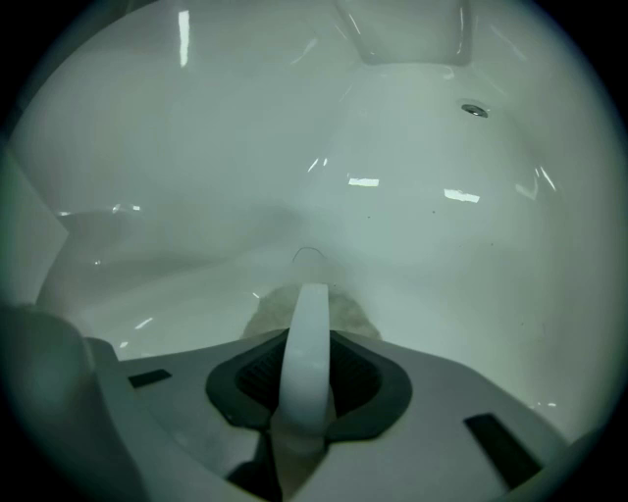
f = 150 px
[request] Work out how far the point at (395,220) is from the camera's viewpoint. A rough figure will do. Tell me briefly.
[reply] About 7 inches from the camera.
[request] Estimate the true distance between the point at (410,187) and the point at (395,220). A rough figure will do. Tell me briefly.
[reply] About 2 inches apart.
[request] Is the point at (417,230) less than 10 inches out from the lens?
[reply] Yes
[request] Find the distance between the point at (428,184) and the camera. A rough figure will do. Tell me briefly.
[reply] Roughly 7 inches from the viewpoint.
